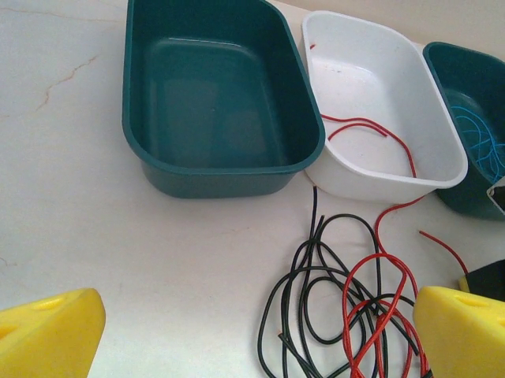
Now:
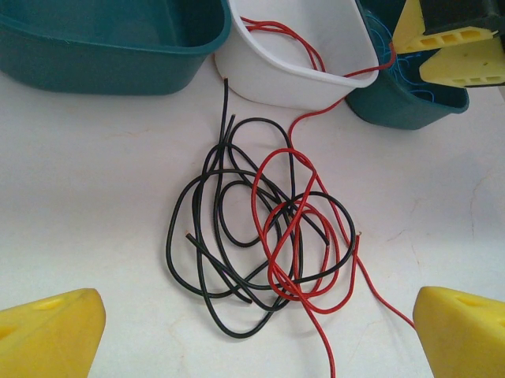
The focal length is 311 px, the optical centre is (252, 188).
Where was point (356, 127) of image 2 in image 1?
[447, 219]
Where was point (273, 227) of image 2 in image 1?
[356, 325]
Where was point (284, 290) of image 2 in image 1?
out of view
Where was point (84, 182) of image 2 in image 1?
[197, 273]
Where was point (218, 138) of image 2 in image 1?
[308, 236]
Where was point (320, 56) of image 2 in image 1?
[408, 148]
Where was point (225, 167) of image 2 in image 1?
[313, 264]
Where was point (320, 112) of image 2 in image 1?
[406, 204]
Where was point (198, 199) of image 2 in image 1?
[287, 296]
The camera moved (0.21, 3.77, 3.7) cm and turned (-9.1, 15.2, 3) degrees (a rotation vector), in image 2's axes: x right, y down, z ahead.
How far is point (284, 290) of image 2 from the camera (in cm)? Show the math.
In image 1: out of view, so can't triangulate
Depth by eye: about 22.6 cm
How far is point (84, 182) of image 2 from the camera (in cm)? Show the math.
In image 1: (197, 273)
Lens distortion: small
With the camera's turn undone = (197, 273) rotated by (9.1, -15.2, -3) degrees = (112, 231)
Parallax in y = 231 - 182 = 49 px
Pixels from centre = 231 - 188 = 43 px
Depth = (focal length * move down - pixels from centre * move ahead) / parallax = (311 * 3.77 - 43 * 3.7) / 49 = (1172.47 - 159.1) / 49 = 1013.37 / 49 = 20.7 cm
